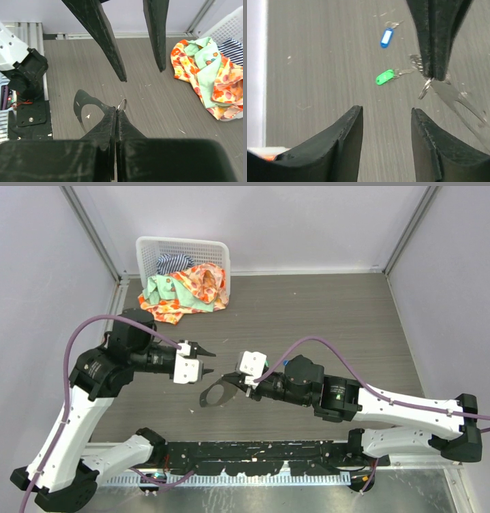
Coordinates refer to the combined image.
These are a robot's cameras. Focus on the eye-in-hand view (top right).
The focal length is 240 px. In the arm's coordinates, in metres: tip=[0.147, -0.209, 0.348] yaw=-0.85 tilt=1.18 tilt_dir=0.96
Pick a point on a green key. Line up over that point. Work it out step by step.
Green key: at (383, 78)
Spot straight below the gripper: (484, 131)
Offset right in the image: about -0.202 m
Offset up in the image: about 0.122 m
Image right, in the arm's axes = (cos(yaw), sin(yaw)) = (cos(-0.85), sin(-0.85)) = (0.660, -0.751)
Image up, in the arm's axes = (-sin(yaw), cos(yaw)) = (0.751, 0.660)
Move = offset right * image right + offset up * image up = -0.202 * (0.660, -0.751) + 0.122 * (0.751, 0.660) = (-0.042, 0.232) m
Target = tip + move = (0.147, -0.209) + (-0.042, 0.232) = (0.105, 0.023) m
Length of the move = sqrt((-0.042)^2 + 0.232^2) = 0.236 m
Lined up to begin with (within 0.02 m)? 0.236 >= 0.02, so no
